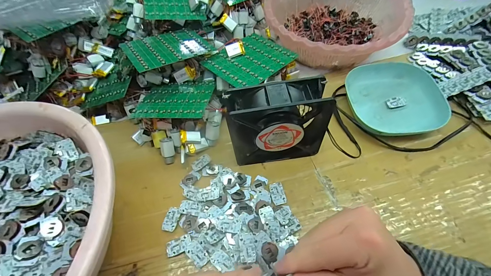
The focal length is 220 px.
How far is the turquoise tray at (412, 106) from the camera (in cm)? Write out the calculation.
Opposite edges: (348, 100), (447, 100)
Real size ≈ 15.9 cm
Size in the image = 447 - 348 = 99 px
Depth = focal length * real size / size in the image = 220 * 15.9 / 99 = 35.3 cm
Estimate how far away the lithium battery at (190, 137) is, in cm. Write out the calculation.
Opposite edges: (180, 136), (201, 137)
Real size ≈ 3.1 cm
Size in the image = sqrt((201 - 180)^2 + (137 - 136)^2) = 21 px
Depth = focal length * real size / size in the image = 220 * 3.1 / 21 = 32.5 cm
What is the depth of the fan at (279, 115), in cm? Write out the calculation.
Opposite edges: (225, 120), (336, 104)
Real size ≈ 14.3 cm
Size in the image = sqrt((336 - 225)^2 + (120 - 104)^2) = 112 px
Depth = focal length * real size / size in the image = 220 * 14.3 / 112 = 28.1 cm
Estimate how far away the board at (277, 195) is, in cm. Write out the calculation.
Opposite edges: (274, 183), (280, 205)
Real size ≈ 3.1 cm
Size in the image = sqrt((280 - 274)^2 + (205 - 183)^2) = 23 px
Depth = focal length * real size / size in the image = 220 * 3.1 / 23 = 29.7 cm
